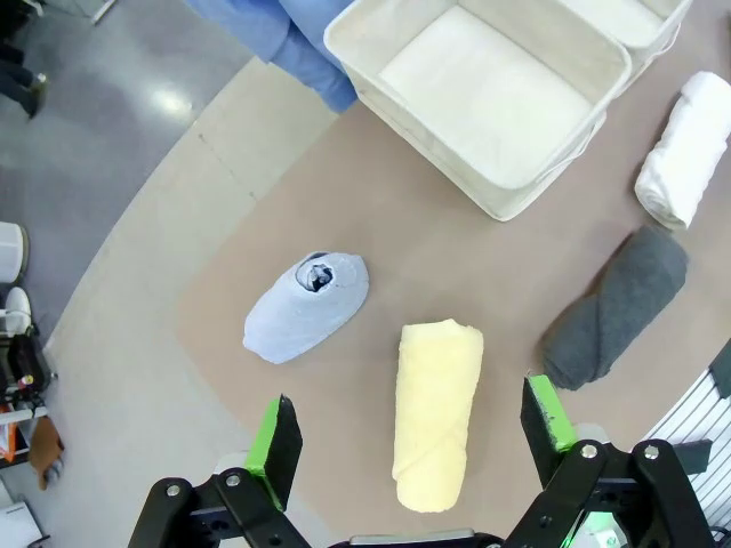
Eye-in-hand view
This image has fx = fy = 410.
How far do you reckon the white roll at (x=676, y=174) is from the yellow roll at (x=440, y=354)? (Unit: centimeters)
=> It comes to 33.9 centimeters.
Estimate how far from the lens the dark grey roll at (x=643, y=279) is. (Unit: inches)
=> 14.5 inches.
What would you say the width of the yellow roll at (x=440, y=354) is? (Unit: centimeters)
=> My estimate is 8.1 centimeters.
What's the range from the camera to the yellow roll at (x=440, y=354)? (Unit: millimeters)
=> It's about 426 millimeters away.
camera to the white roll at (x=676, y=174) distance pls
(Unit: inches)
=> Maybe 14.0 inches.
